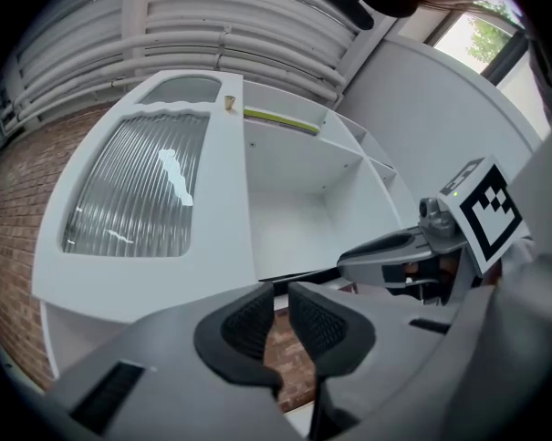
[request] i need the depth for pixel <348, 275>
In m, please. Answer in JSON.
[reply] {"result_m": 0.14}
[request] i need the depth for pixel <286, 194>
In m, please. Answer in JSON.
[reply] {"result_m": 0.50}
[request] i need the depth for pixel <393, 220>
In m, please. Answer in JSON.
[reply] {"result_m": 0.31}
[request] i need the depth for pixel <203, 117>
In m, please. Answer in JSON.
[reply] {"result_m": 0.19}
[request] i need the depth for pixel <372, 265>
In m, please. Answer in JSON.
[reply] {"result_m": 0.11}
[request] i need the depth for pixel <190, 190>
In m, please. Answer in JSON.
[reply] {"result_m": 0.14}
